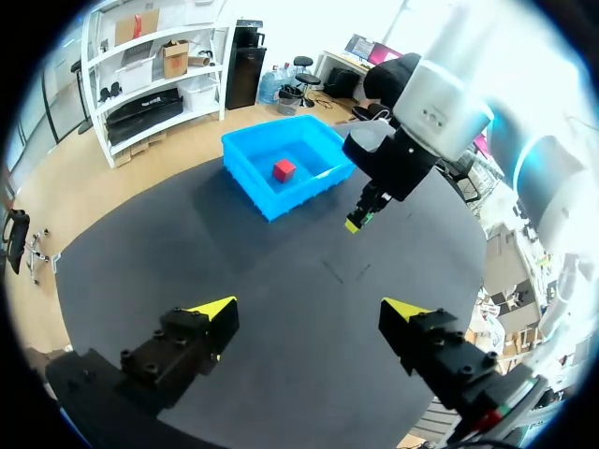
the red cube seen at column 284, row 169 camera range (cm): 33.9
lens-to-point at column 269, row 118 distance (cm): 168.7
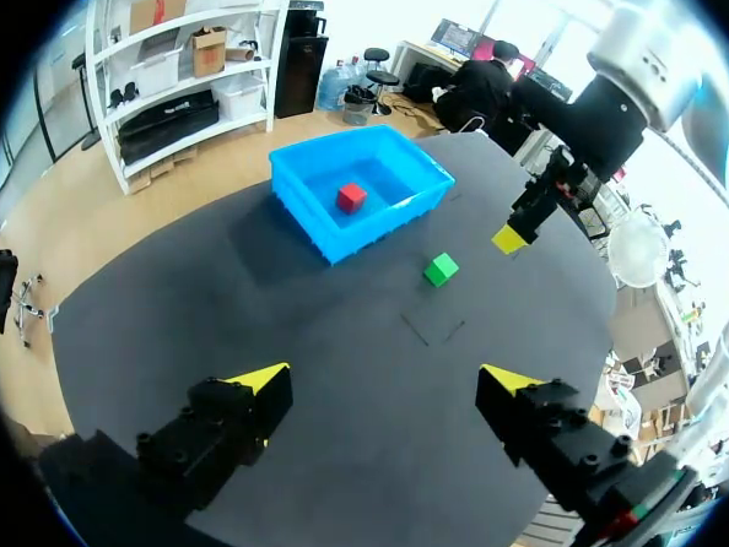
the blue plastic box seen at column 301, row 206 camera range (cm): 30.4
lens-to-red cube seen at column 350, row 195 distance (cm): 34.2
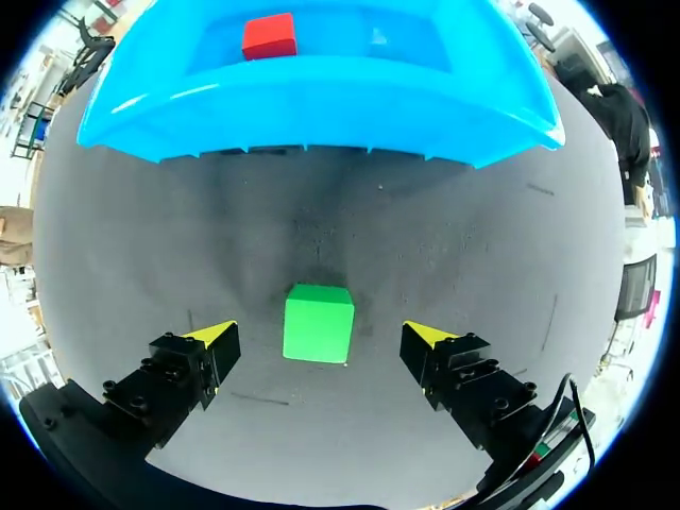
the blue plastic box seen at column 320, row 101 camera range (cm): 6.5
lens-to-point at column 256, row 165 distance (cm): 11.7
